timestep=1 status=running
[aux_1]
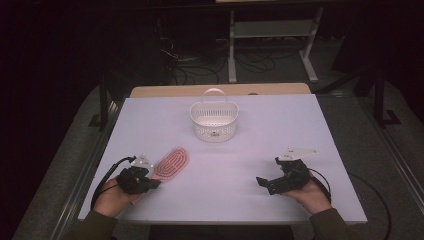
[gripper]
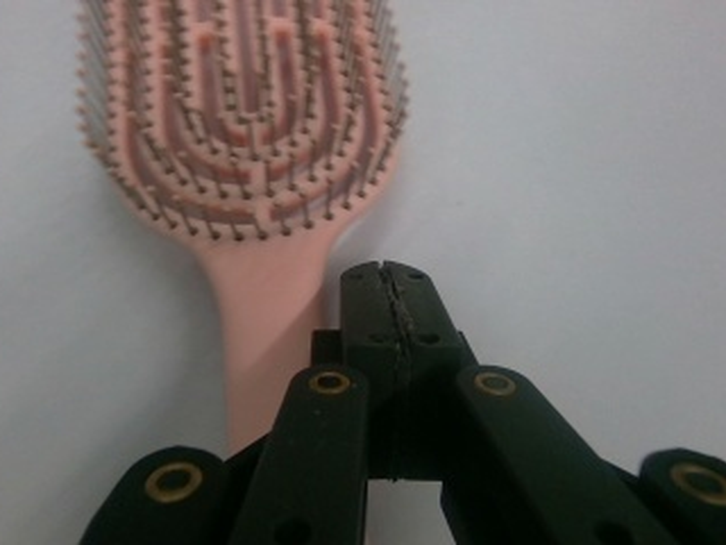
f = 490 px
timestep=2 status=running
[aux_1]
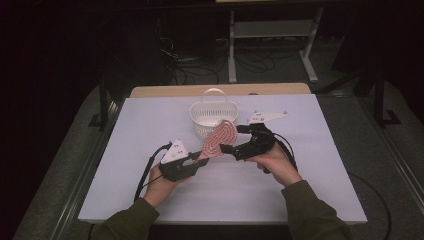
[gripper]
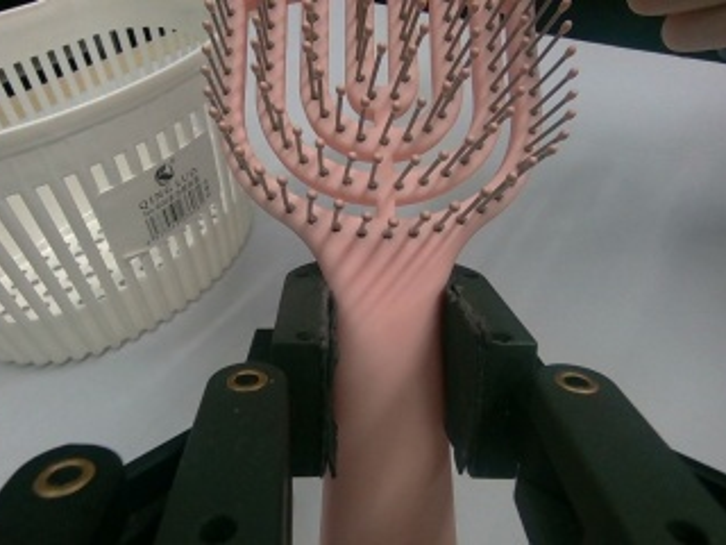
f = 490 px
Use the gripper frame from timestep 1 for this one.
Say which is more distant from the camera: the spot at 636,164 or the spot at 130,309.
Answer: The spot at 636,164
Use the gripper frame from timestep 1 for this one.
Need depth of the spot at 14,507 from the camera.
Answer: ~10.4 cm
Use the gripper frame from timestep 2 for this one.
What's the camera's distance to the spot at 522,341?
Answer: ~7.4 cm
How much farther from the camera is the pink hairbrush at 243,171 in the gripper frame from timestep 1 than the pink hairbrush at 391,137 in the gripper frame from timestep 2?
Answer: 2.4 cm
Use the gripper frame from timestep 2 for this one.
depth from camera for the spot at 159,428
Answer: ~17.8 cm
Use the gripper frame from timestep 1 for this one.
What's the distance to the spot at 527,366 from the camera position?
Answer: ~12.5 cm
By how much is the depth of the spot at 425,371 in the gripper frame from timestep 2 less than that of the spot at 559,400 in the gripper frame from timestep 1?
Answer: 3.5 cm
